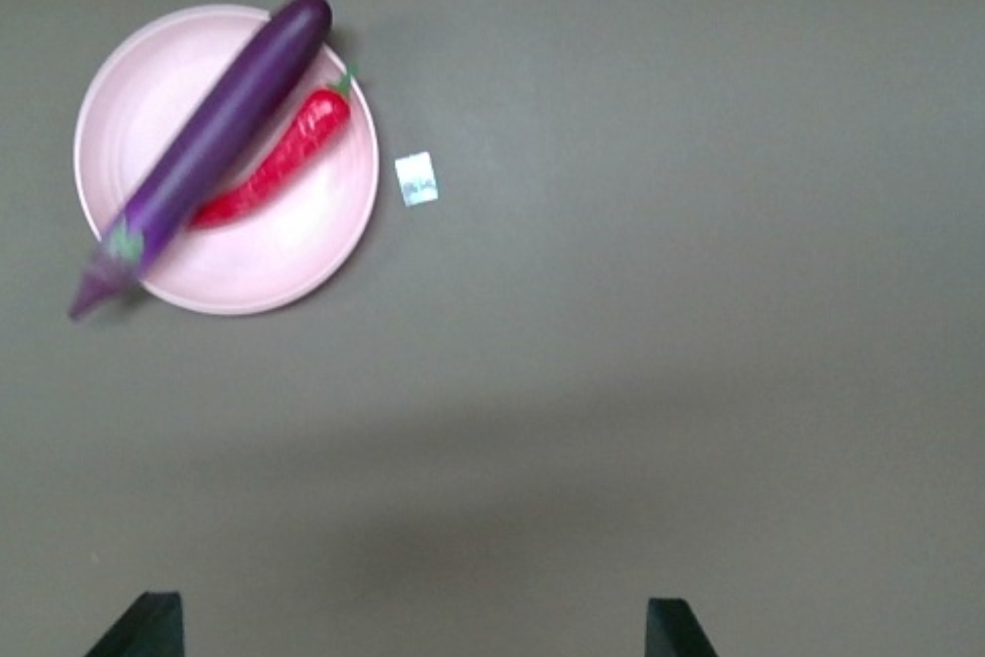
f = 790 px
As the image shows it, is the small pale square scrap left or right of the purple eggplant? right
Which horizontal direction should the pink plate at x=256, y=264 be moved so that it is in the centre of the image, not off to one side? right
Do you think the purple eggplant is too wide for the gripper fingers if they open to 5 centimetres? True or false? false
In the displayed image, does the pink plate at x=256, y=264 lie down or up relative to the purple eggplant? down
